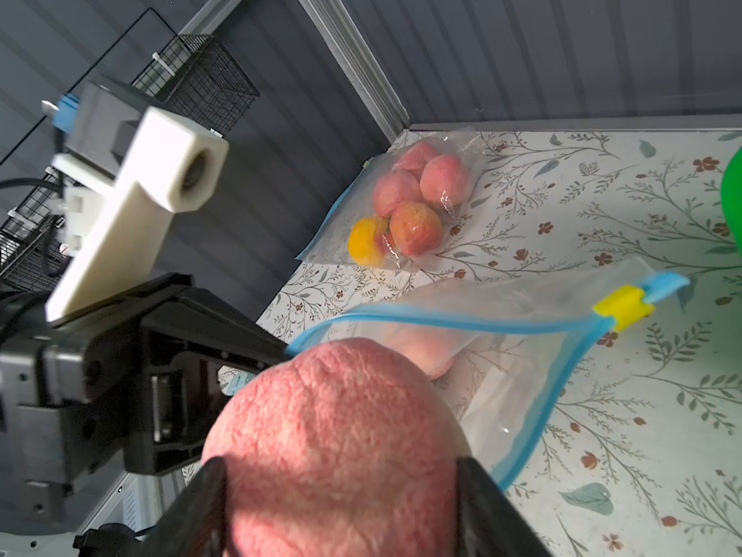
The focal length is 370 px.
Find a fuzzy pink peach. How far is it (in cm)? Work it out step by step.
Location: (338, 439)
Edge pixels: (228, 470), (455, 470)
Apparent span = 455 - 228 = 227 px
True span ≈ 5.3 cm
Distance = focal length × true span / apparent span = 370 × 5.3 / 227 = 8.6 cm
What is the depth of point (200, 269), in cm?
68.4
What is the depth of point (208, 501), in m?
0.08
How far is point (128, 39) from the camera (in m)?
0.54
